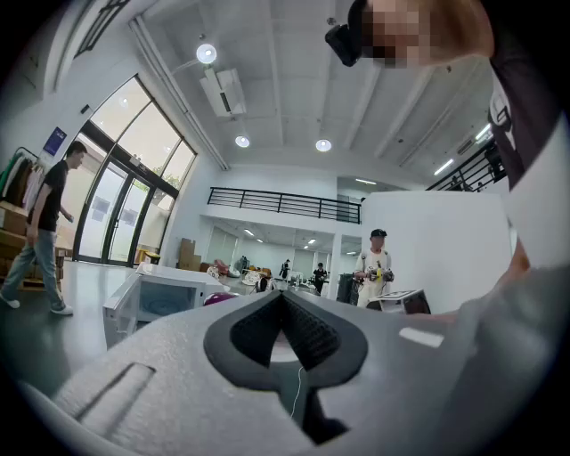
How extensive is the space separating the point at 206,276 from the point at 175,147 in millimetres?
4889

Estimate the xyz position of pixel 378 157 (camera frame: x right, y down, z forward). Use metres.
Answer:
(4.004, -2.920, 4.562)

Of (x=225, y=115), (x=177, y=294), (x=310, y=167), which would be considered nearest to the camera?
(x=177, y=294)

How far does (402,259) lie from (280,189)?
430.2 centimetres

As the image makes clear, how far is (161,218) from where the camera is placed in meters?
3.356

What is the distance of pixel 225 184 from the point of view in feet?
16.847

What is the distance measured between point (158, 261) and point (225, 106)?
189.64 inches

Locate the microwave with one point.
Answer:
(150, 299)

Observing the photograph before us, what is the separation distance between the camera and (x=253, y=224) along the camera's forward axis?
492.6 centimetres

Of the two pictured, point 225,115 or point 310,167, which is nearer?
point 225,115

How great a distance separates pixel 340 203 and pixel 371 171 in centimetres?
199.0

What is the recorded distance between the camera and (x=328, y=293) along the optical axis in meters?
3.928

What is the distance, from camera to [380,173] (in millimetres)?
4562

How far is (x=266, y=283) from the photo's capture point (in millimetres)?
2453

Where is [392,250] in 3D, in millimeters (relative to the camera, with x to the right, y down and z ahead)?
(2773, 602, 2850)

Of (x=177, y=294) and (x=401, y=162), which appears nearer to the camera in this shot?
(x=177, y=294)

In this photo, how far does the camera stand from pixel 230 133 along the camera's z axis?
4494mm

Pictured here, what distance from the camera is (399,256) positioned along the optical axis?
2.604 meters
